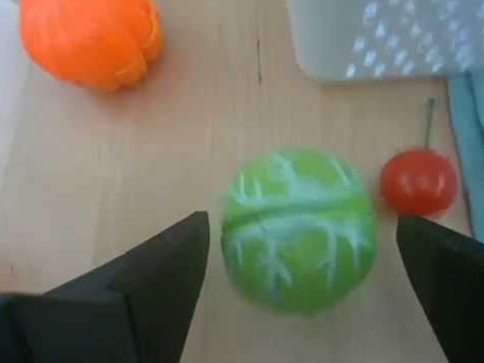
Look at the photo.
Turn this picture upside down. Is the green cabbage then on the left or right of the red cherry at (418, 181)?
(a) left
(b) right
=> b
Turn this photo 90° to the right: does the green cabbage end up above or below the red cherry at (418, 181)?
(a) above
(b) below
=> a
